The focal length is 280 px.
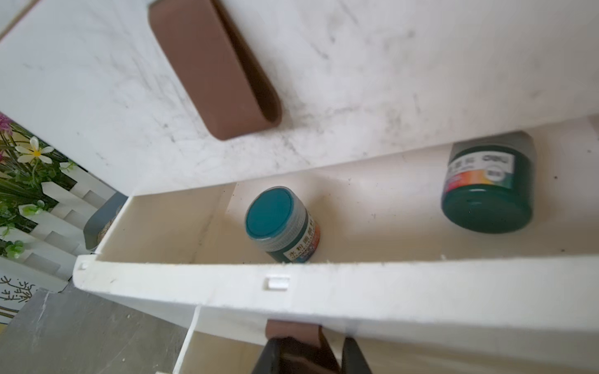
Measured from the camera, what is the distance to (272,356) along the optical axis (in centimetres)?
8.1

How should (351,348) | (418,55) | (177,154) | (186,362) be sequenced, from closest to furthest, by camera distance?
(418,55)
(351,348)
(177,154)
(186,362)

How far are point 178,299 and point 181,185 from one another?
0.05 metres

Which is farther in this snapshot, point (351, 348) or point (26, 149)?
point (26, 149)

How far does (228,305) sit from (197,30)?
0.08 m

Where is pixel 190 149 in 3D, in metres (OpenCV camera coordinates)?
(-0.042, -0.013, 0.108)

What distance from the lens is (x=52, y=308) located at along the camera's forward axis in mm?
399

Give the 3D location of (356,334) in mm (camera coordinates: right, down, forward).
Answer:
(19, 45, 89)

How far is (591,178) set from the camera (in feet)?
0.41

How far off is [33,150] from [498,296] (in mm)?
528

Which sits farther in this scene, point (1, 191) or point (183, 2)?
point (1, 191)

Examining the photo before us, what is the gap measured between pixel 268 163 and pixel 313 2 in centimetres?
5.3

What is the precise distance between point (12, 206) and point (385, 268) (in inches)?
19.96

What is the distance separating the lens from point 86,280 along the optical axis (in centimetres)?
14.5

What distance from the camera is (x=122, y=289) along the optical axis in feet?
0.41

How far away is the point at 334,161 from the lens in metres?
0.09

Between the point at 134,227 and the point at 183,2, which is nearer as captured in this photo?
the point at 183,2

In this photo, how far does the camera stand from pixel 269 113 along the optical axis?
8.1 centimetres

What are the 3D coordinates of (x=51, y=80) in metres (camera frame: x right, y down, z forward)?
(-0.085, -0.034, 0.097)

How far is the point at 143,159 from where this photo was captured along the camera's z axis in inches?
4.74

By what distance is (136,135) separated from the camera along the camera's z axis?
109 mm

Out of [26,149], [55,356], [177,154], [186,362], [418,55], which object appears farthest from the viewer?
[26,149]
